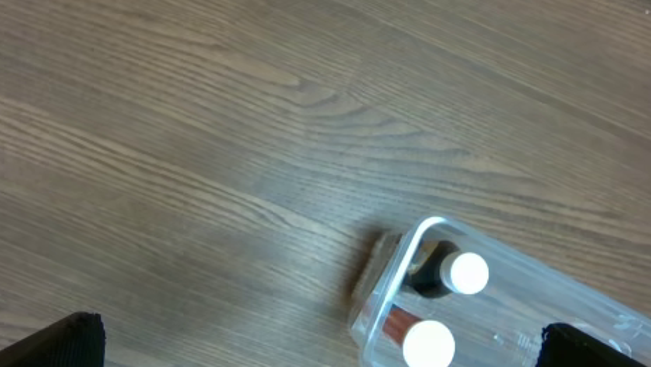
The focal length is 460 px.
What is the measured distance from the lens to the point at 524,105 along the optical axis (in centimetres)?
48.2

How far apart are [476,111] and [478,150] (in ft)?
0.134

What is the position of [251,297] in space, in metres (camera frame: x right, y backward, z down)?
(-0.067, -0.410, 0.103)

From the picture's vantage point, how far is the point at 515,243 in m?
0.466

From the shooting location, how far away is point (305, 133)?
0.434 meters

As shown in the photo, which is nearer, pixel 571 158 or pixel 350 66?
pixel 350 66

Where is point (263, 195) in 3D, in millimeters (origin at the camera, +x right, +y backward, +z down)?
(-57, -421, 11)

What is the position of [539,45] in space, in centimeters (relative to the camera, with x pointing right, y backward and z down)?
(23.3, -49.3, -15.0)

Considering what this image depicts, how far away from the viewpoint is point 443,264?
0.347m

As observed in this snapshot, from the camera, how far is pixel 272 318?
1.352 ft

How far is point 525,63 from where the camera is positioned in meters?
0.487

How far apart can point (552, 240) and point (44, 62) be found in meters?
0.518

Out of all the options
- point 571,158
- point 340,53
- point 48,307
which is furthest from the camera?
point 571,158

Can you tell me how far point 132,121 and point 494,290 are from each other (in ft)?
1.254

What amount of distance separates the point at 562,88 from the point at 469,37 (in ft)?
0.387

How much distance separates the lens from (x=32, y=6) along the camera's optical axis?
1.304 feet

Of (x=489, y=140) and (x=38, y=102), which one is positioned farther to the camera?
(x=489, y=140)

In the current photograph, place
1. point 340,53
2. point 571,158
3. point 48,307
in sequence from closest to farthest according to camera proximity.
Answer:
1. point 48,307
2. point 340,53
3. point 571,158

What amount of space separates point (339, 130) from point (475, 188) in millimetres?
150

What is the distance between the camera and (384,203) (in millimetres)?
442

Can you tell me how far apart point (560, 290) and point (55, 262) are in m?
0.482

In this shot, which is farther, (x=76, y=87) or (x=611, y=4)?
(x=611, y=4)

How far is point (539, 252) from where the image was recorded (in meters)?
0.470
